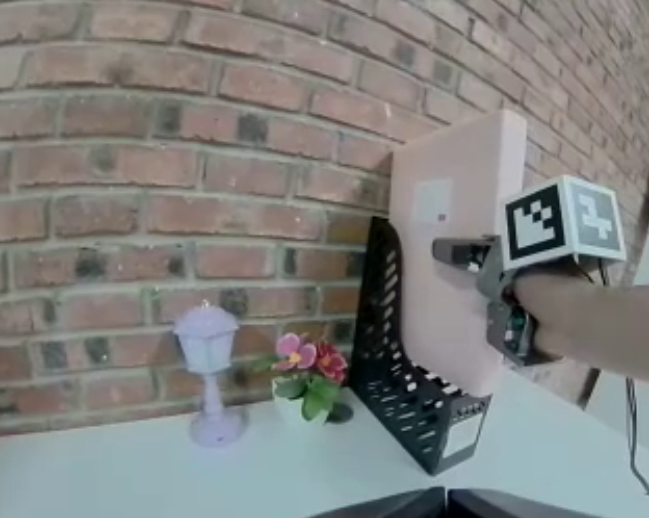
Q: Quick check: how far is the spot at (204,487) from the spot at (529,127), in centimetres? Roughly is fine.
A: About 86 centimetres.
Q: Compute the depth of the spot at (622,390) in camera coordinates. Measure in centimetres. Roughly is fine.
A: Maybe 85 centimetres.
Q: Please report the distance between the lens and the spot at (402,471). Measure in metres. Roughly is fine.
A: That's 0.34 metres.
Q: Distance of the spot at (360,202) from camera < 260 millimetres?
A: No.
